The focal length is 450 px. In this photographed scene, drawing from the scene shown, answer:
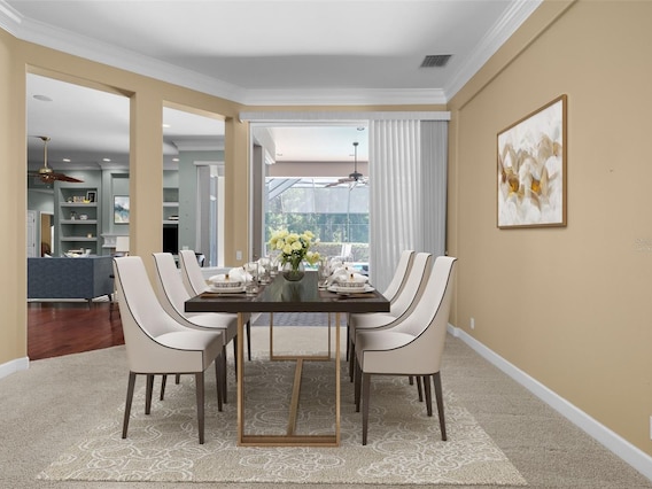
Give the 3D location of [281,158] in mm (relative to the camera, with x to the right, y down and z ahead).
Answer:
(-977, -1879, 9916)

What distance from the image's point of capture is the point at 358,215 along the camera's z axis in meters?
10.8

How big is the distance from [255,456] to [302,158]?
8.34 metres

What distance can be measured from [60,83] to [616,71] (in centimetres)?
533

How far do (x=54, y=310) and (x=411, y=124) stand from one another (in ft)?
17.8

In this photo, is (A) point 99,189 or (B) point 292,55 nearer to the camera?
(B) point 292,55

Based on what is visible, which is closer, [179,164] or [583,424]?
[583,424]

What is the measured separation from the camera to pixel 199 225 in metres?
8.24

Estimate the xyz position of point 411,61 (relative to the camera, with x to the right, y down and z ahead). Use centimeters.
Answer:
(82, -176, 438)

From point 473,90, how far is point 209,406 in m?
3.58

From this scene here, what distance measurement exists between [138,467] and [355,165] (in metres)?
8.41

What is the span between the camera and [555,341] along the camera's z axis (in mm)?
2866

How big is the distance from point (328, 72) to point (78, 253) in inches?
299

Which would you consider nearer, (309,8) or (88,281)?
(309,8)

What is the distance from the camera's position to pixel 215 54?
13.8 ft

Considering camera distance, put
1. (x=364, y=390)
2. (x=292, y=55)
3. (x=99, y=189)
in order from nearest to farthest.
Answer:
(x=364, y=390) → (x=292, y=55) → (x=99, y=189)

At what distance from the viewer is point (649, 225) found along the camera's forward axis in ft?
6.76

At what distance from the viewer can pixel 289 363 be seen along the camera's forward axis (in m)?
3.75

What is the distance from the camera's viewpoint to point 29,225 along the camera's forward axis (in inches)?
427

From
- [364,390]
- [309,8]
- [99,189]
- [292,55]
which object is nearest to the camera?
[364,390]

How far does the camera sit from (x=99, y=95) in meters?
5.53

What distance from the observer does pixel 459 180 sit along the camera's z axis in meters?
4.89

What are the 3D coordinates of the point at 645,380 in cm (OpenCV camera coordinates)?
(143, 61, 208)
